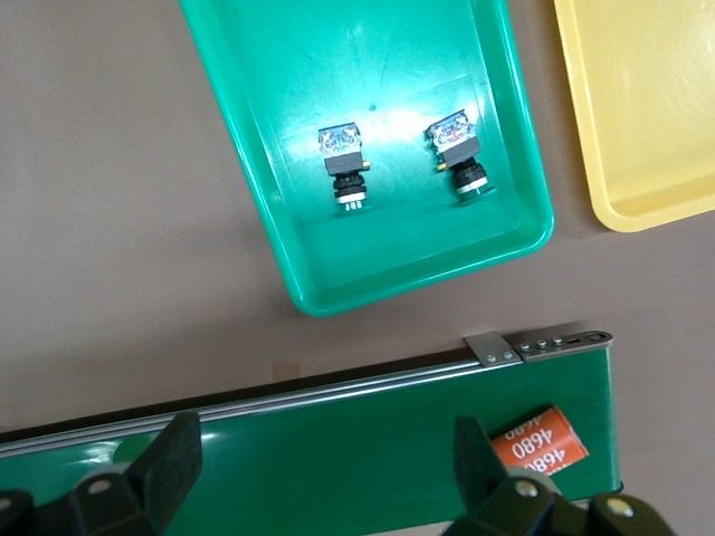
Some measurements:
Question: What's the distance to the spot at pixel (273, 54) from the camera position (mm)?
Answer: Around 380 millimetres.

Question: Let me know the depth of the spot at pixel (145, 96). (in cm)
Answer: Around 38.9 centimetres.

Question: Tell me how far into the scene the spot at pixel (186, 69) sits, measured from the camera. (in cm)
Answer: Somewhere near 38.3 centimetres.

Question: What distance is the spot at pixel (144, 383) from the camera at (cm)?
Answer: 45.6 centimetres.

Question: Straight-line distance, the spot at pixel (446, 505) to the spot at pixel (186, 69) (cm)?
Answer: ~46.6 centimetres

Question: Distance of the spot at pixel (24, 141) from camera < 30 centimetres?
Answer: no

